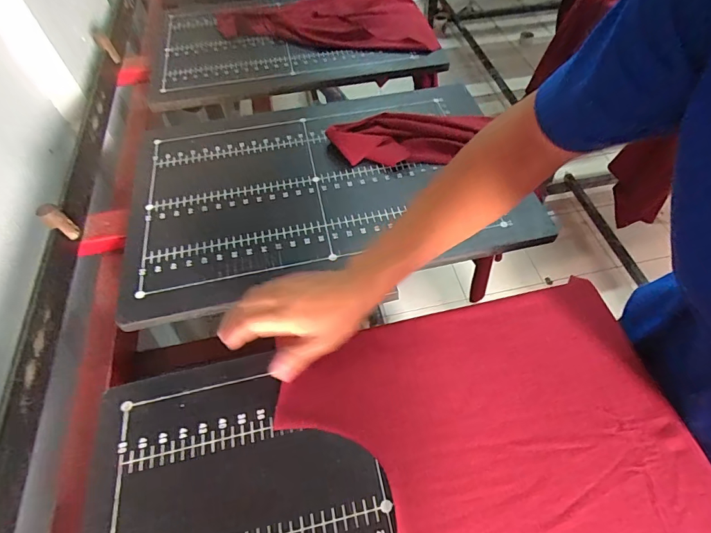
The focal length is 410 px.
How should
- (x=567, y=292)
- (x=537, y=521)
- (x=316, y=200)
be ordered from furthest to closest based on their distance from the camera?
(x=316, y=200) → (x=567, y=292) → (x=537, y=521)

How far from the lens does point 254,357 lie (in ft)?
1.588

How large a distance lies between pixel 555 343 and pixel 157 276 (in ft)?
1.681

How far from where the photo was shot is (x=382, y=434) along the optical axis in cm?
41.9

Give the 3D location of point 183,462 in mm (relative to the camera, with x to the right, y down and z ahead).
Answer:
(-171, 197, 424)

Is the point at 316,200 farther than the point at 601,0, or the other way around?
the point at 601,0

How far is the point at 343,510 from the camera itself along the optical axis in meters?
0.385

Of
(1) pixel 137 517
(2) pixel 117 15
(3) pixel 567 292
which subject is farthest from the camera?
(2) pixel 117 15

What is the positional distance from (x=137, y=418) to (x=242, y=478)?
13.7cm

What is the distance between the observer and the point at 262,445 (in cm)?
42.5

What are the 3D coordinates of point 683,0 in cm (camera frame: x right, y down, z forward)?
(22.4, -18.1, 27.0)

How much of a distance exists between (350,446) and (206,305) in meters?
0.255

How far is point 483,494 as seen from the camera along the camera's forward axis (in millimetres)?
373

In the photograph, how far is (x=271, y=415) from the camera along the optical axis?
1.454 ft

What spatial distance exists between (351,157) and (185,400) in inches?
17.16

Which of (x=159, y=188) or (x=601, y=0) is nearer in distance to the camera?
(x=159, y=188)

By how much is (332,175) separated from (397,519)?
1.597 ft

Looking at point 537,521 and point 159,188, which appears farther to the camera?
point 159,188

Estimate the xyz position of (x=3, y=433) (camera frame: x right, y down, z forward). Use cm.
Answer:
(-34.9, 16.7, 43.5)

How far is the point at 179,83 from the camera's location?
85.6 centimetres

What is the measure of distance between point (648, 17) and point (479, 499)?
0.412m

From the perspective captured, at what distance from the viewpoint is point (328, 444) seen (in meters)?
0.416

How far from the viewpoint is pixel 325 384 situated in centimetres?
44.8
